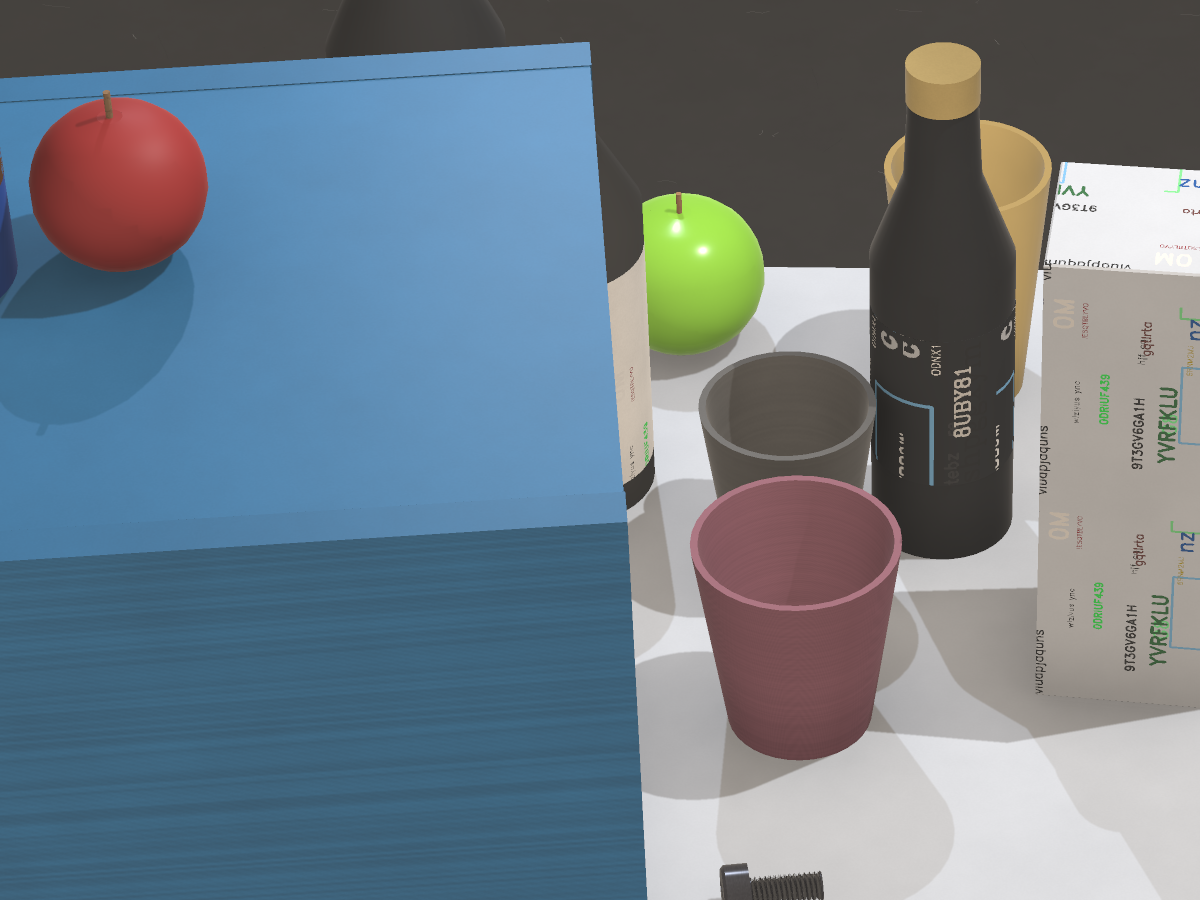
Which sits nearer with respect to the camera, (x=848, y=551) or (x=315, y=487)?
(x=315, y=487)

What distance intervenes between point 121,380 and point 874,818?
416mm

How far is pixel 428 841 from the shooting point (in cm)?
156.1

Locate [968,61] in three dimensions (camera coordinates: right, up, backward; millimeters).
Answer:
(146, 154, -1820)

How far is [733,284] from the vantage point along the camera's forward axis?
202.1cm

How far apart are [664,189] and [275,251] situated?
1.718 m

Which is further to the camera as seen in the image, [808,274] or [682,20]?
[682,20]

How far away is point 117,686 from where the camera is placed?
151.2cm

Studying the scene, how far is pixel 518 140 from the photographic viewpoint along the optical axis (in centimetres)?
165.1

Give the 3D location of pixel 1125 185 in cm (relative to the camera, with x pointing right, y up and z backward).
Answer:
(20.3, 10.2, -177.3)

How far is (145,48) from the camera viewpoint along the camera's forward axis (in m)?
3.487

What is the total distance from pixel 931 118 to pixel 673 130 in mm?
1555

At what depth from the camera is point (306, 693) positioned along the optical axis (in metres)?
1.517

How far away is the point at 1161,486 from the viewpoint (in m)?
1.792

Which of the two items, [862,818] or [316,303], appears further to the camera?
[862,818]

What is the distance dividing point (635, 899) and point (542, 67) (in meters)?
0.315

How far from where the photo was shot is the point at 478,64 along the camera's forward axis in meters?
1.690
